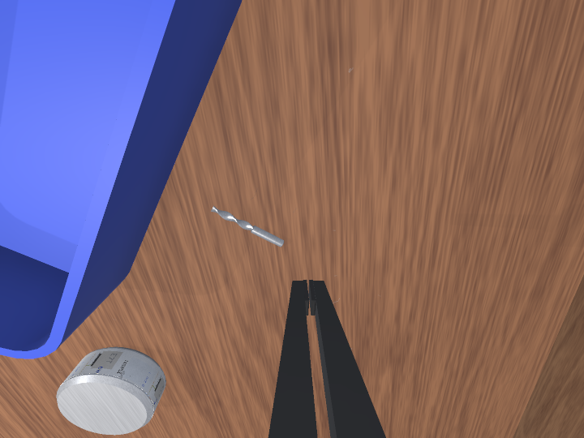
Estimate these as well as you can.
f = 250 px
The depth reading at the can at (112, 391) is 8.6 inches.
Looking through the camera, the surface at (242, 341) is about 9.7 inches away.
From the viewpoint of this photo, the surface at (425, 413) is 11.7 inches away.
